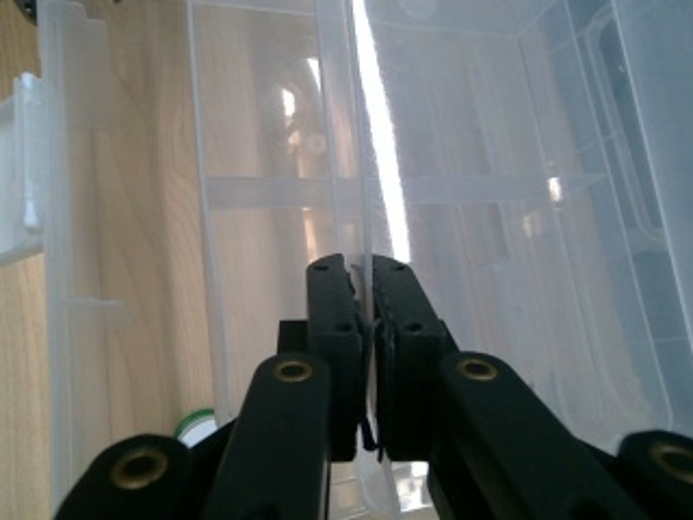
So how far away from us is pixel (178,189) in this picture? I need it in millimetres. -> about 282 millimetres
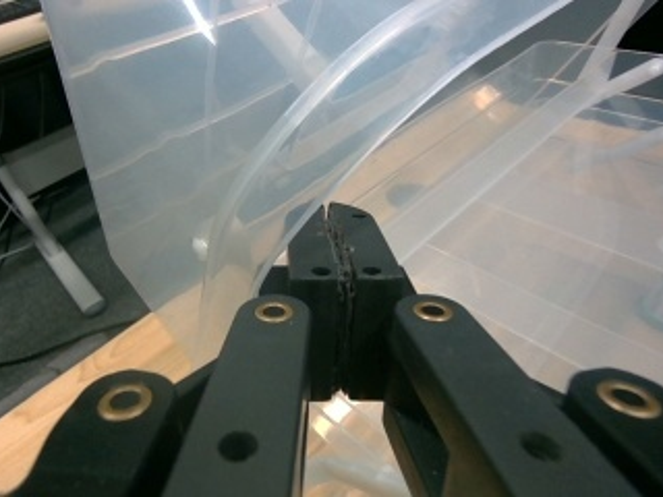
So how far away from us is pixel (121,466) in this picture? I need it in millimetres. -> about 48 millimetres
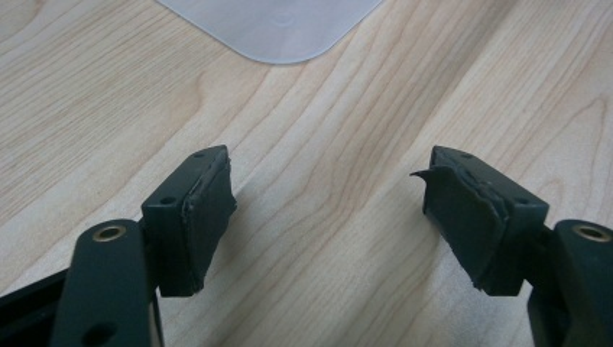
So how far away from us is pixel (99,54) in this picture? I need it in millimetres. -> about 136 millimetres
